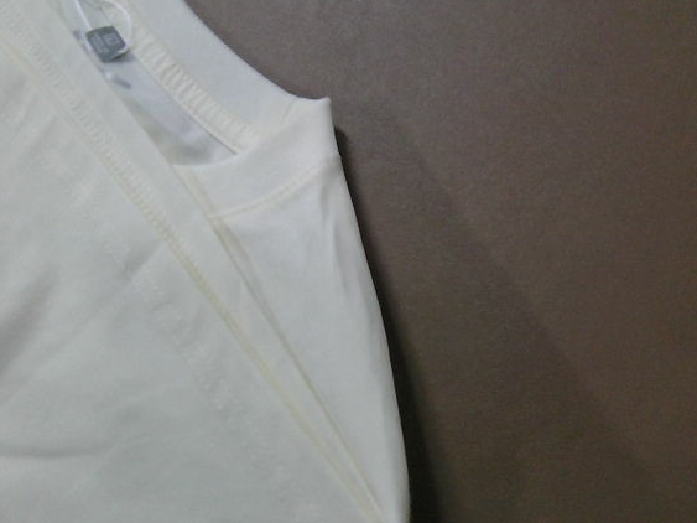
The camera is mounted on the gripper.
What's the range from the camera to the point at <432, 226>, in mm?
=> 194mm
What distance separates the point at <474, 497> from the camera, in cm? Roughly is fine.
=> 18cm
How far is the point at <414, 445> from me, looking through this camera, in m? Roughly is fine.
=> 0.19m
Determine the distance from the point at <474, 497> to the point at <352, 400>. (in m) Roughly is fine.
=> 0.05m
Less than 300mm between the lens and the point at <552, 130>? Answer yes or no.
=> yes
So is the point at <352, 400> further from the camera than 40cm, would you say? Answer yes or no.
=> no
